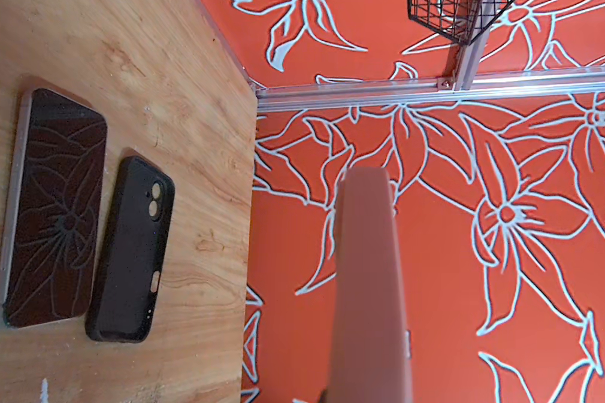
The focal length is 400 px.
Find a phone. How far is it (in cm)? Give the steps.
Position in the image: (43, 289)
Opposite edges: (6, 205), (98, 217)
Apparent span = sqrt((98 - 6)^2 + (217 - 205)^2) = 93 px
Real span: about 6.6 cm
Depth = focal length * real span / apparent span = 400 * 6.6 / 93 = 28.4 cm
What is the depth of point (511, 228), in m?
0.720
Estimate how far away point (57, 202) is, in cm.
28.3
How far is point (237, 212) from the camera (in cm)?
62.8
